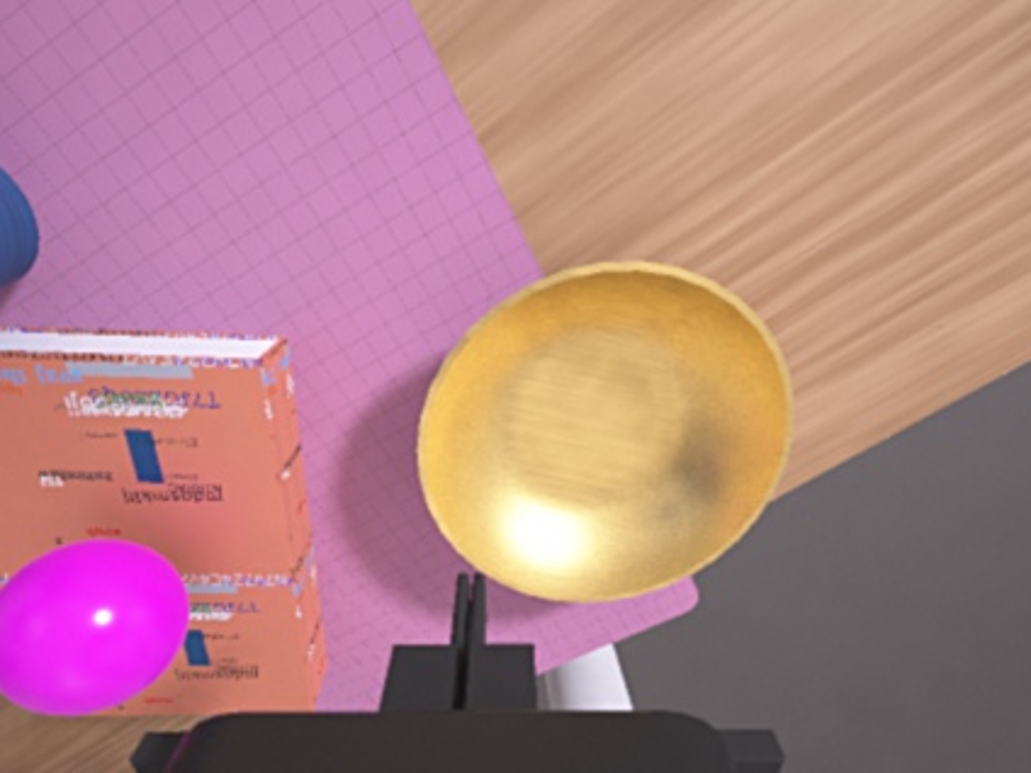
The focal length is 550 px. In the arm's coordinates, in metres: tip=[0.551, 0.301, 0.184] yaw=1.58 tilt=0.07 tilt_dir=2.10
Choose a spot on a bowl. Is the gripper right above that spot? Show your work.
Bowl: at (606, 431)
Spot straight below the gripper: (470, 417)
Offset right in the image ≈ 0.065 m
Offset up in the image ≈ -0.015 m
Image right, in the arm's axes = (cos(yaw), sin(yaw)) = (cos(1.58), sin(1.58)) = (-0.009, 1.000)
Image up, in the arm's axes = (-sin(yaw), cos(yaw)) = (-1.000, -0.009)
Move = offset right · image right + offset up · image up = 0.065 · (-0.009, 1.000) + (-0.015) · (-1.000, -0.009) = (0.014, 0.065) m
New position = tip + move = (0.551, 0.301) + (0.014, 0.065) = (0.565, 0.366) m
Length of the move = √(0.014² + 0.065²) = 0.066 m
Lined up (within 0.02 m)? 0.066 ≥ 0.02, so no
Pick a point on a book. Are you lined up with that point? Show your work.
Book: at (142, 480)
Spot straight below the gripper: (470, 417)
Offset right in the image ≈ -0.139 m
Offset up in the image ≈ -0.015 m
Image right, in the arm's axes = (cos(yaw), sin(yaw)) = (cos(1.58), sin(1.58)) = (-0.009, 1.000)
Image up, in the arm's axes = (-sin(yaw), cos(yaw)) = (-1.000, -0.009)
Move = offset right · image right + offset up · image up = -0.139 · (-0.009, 1.000) + (-0.015) · (-1.000, -0.009) = (0.016, -0.139) m
New position = tip + move = (0.551, 0.301) + (0.016, -0.139) = (0.567, 0.162) m
Length of the move = √(0.016² + (-0.139)²) = 0.140 m
Lined up (within 0.02 m)? 0.140 ≥ 0.02, so no
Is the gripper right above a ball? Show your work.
Ball: at (83, 628)
Spot straight below the gripper: (470, 417)
Offset right in the image ≈ -0.138 m
Offset up in the image ≈ -0.042 m
Image right, in the arm's axes = (cos(yaw), sin(yaw)) = (cos(1.58), sin(1.58)) = (-0.009, 1.000)
Image up, in the arm's axes = (-sin(yaw), cos(yaw)) = (-1.000, -0.009)
Move = offset right · image right + offset up · image up = -0.138 · (-0.009, 1.000) + (-0.042) · (-1.000, -0.009) = (0.043, -0.138) m
New position = tip + move = (0.551, 0.301) + (0.043, -0.138) = (0.594, 0.163) m
Length of the move = √(0.043² + (-0.138)²) = 0.145 m
Lined up (within 0.02 m)? 0.145 ≥ 0.02, so no
